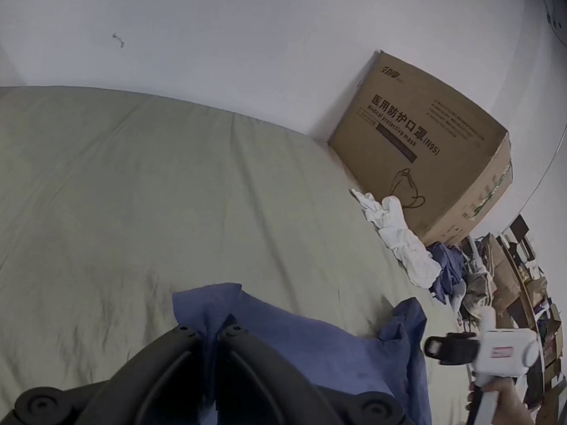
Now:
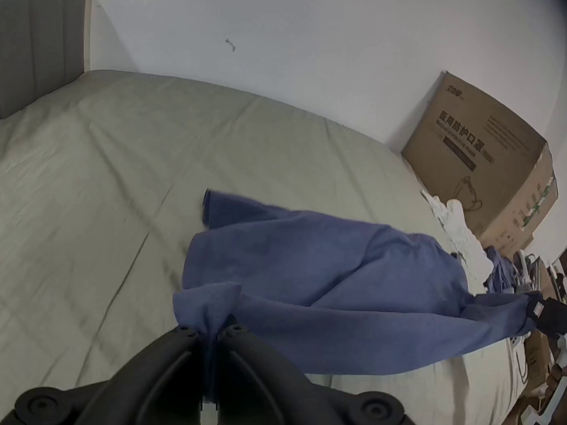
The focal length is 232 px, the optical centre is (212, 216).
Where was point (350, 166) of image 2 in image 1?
[253, 177]
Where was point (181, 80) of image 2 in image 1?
[64, 89]
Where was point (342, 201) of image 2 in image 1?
[229, 239]
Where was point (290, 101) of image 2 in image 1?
[192, 97]
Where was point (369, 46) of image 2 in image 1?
[286, 27]
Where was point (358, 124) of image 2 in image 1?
[275, 115]
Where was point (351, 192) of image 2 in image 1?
[245, 221]
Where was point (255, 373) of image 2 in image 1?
on the gripper
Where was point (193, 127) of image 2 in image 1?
[46, 163]
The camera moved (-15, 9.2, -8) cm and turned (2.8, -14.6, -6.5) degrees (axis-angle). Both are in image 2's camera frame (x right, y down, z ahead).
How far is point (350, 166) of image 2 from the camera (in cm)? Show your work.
Match in image 1: (253, 177)
Lens distortion: too large to triangulate
Estimated depth ~ 54.7 cm
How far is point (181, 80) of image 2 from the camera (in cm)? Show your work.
Match in image 1: (64, 89)
Lens distortion: too large to triangulate
Estimated depth ~ 77.4 cm
